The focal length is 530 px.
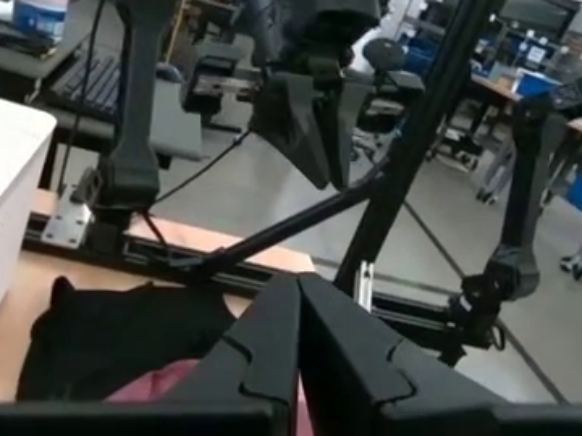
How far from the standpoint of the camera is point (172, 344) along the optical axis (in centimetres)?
62.3

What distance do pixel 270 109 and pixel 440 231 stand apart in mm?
3742

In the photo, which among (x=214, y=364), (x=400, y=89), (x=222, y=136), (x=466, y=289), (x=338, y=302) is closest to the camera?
(x=214, y=364)

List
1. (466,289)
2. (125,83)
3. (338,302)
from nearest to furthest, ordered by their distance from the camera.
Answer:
(338,302) < (125,83) < (466,289)

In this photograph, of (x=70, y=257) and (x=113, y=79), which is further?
(x=113, y=79)

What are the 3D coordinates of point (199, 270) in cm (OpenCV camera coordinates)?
(-13.2, 7.5, 74.6)

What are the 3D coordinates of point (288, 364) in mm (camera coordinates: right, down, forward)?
(0, 19, 68)

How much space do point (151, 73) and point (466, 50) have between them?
394 mm

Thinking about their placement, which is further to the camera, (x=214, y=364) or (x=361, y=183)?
(x=361, y=183)

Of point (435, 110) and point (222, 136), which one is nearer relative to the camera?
point (435, 110)

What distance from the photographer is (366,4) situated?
0.351m

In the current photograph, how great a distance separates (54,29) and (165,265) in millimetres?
645

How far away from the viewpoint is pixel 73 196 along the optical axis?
790mm

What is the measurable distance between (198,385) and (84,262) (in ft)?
2.271

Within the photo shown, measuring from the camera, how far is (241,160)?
3747 millimetres

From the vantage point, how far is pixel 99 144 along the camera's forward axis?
979 mm

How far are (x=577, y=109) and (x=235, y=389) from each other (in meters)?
0.830

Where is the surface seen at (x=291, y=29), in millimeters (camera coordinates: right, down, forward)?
(0, -136, 374)

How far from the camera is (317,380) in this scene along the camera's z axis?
8.8 centimetres

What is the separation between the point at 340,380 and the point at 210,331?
0.619 metres

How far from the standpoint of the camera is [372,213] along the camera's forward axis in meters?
0.752

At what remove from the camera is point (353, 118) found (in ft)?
1.234

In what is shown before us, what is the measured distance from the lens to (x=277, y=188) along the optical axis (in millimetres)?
3536
